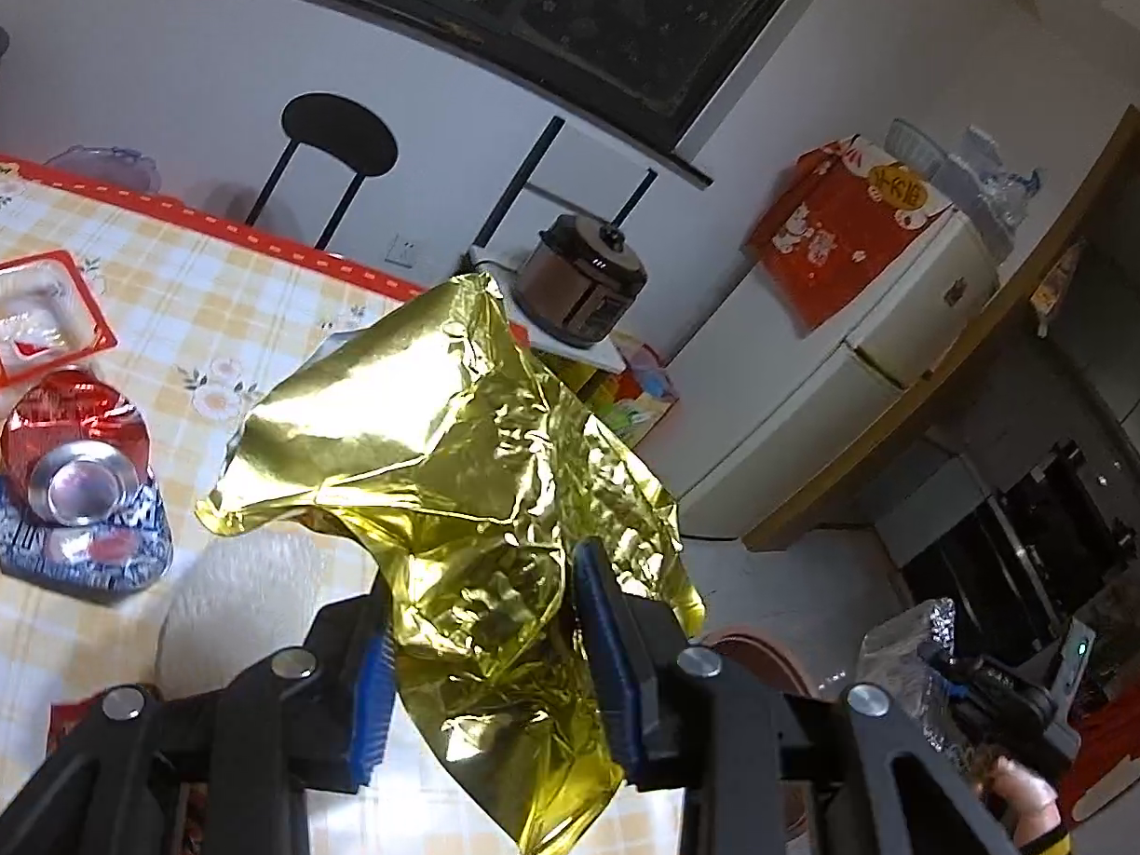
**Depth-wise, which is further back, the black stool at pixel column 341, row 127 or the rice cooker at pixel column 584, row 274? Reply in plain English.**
For the black stool at pixel column 341, row 127 versus the rice cooker at pixel column 584, row 274, the deeper object is the rice cooker.

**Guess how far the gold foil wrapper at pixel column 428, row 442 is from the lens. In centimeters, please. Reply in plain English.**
From where the picture was taken, the gold foil wrapper at pixel column 428, row 442 is about 12 centimeters away.

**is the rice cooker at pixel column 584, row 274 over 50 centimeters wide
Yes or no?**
no

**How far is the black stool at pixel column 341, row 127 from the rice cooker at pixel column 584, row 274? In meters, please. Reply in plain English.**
The segment joining the black stool at pixel column 341, row 127 and the rice cooker at pixel column 584, row 274 has a length of 0.63 meters.

